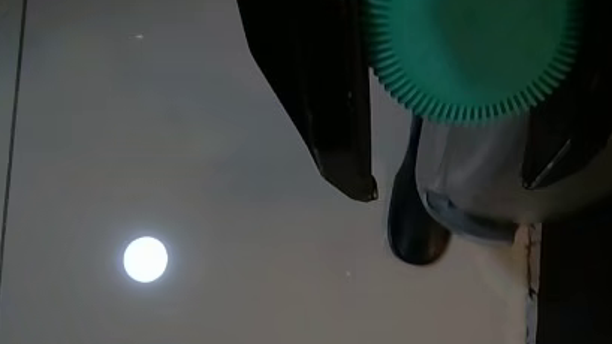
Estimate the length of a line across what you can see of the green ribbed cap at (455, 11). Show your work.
True size: about 2.9 cm
Edge pixels: (364, 11), (585, 11)
Size in pixels = 585 - 364 = 221 px
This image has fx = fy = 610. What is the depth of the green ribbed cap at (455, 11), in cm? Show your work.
Distance = focal length * true size / size in pixels = 610 * 2.9 / 221 = 8.0 cm
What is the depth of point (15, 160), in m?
0.604
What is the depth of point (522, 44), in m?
0.081
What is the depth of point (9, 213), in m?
0.605
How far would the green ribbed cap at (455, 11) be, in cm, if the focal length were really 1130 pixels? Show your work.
Distance = focal length * true size / size in pixels = 1130 * 2.9 / 221 = 14.8 cm
